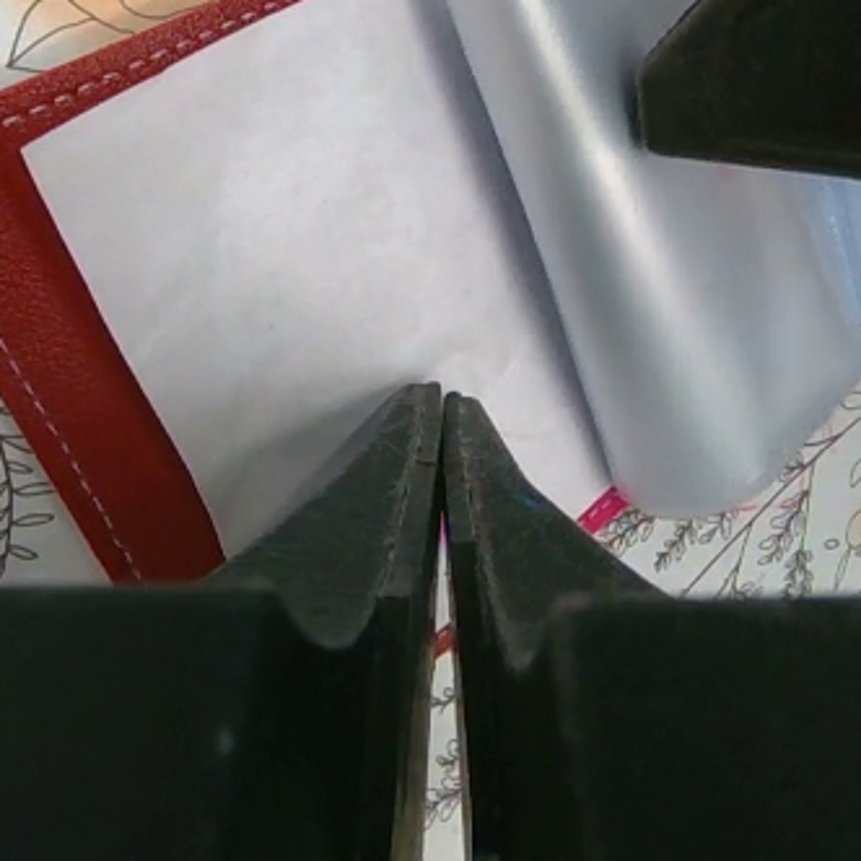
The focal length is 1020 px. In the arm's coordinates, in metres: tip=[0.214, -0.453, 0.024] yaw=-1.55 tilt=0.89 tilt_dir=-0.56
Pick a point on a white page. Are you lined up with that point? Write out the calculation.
White page: pixel (296, 232)
Where the gripper would land if lowered straight down: (416, 404)
Error right in the picture ~ -0.022 m
Error up in the picture ~ 0.028 m
Picture right, in the arm's axes = (cos(yaw), sin(yaw)) = (cos(-1.55), sin(-1.55)) = (0.021, -1.000)
Picture up, in the arm's axes = (-sin(yaw), cos(yaw)) = (1.000, 0.021)
Move = error right * picture right + error up * picture up = -0.022 * (0.021, -1.000) + 0.028 * (1.000, 0.021) = (0.028, 0.023) m
New position = tip + move = (0.214, -0.453) + (0.028, 0.023) = (0.242, -0.430) m
Length of the move = sqrt(0.028**2 + 0.023**2) = 0.036 m
Lined up (within 0.02 m)? 0.036 >= 0.02, so no
